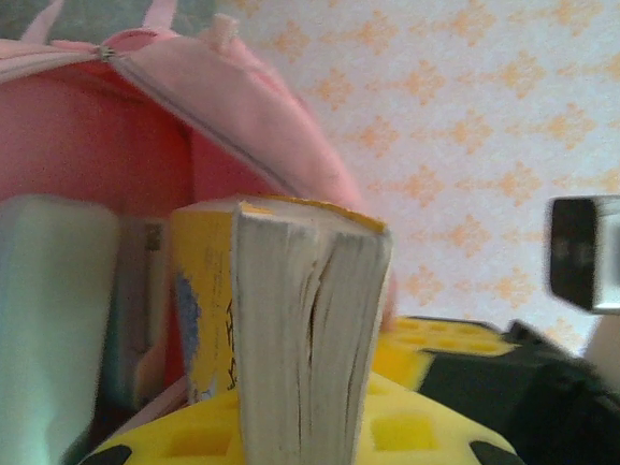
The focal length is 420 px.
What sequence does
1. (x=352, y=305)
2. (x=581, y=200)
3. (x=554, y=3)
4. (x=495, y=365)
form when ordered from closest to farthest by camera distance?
(x=352, y=305), (x=495, y=365), (x=581, y=200), (x=554, y=3)

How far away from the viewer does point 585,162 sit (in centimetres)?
55.3

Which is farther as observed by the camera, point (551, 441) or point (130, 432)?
point (551, 441)

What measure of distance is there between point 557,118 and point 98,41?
0.539 meters

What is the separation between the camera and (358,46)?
0.594 meters

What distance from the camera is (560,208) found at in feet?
0.570

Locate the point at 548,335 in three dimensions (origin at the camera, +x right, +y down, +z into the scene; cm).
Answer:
(32.7, 14.2, 58.5)

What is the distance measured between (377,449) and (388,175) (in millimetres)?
557

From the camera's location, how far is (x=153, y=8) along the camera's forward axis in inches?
16.94

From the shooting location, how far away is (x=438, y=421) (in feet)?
0.226

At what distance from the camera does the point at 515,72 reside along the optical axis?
0.558 meters

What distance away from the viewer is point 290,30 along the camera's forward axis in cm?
61.1

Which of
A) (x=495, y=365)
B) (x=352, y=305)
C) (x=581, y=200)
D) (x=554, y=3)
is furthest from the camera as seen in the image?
(x=554, y=3)

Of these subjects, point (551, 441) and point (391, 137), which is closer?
point (551, 441)

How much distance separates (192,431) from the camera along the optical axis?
0.069 meters

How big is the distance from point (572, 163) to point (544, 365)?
1.674 feet

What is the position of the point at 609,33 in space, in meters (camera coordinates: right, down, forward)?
(0.368, -0.244, 0.531)

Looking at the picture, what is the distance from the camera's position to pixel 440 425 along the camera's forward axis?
6.8 cm

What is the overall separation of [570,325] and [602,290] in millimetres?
513

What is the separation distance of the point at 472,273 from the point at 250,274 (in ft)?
1.951

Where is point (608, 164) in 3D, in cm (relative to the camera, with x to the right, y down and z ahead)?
(38.0, -8.6, 54.8)

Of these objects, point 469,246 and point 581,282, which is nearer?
point 581,282

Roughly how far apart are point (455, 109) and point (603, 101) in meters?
0.176
